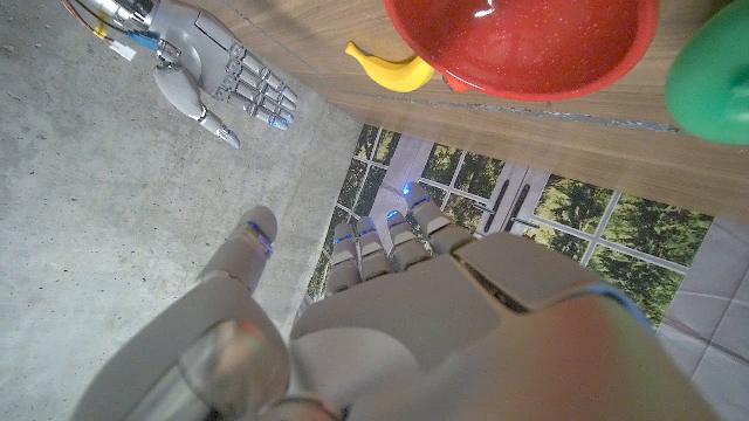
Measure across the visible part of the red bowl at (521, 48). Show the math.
Actual size ≈ 15.4 cm
Edge pixels: (413, 50), (645, 50)
Size in pixels = 645 - 413 = 232 px
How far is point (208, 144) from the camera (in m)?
0.773
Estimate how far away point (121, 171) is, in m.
0.678
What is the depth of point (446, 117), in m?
0.540
